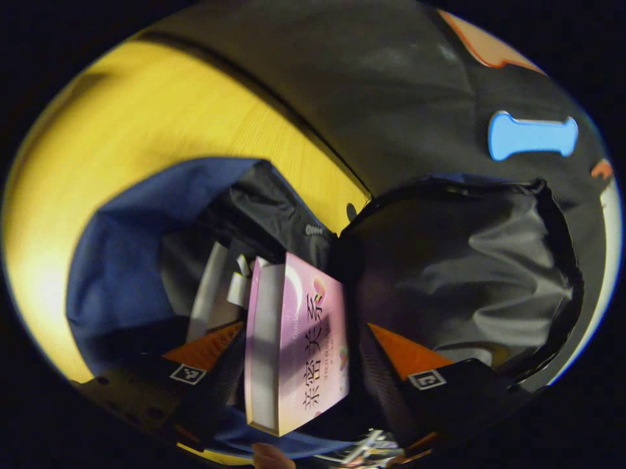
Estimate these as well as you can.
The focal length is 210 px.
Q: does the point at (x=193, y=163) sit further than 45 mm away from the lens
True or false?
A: true
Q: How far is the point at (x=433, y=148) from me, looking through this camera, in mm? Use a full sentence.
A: From where the picture was taken, the point at (x=433, y=148) is about 314 mm away.
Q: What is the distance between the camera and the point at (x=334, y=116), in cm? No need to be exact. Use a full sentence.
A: In this image, the depth of the point at (x=334, y=116) is roughly 29 cm.
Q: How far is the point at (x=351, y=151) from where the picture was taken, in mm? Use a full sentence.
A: The distance between the lens and the point at (x=351, y=151) is 373 mm.
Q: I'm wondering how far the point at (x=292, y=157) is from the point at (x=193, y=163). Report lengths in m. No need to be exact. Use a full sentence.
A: Going straight from the point at (x=193, y=163) to the point at (x=292, y=157) covers 0.23 m.
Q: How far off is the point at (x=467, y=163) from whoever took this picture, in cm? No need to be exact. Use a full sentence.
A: The point at (x=467, y=163) has a depth from the camera of 33 cm.
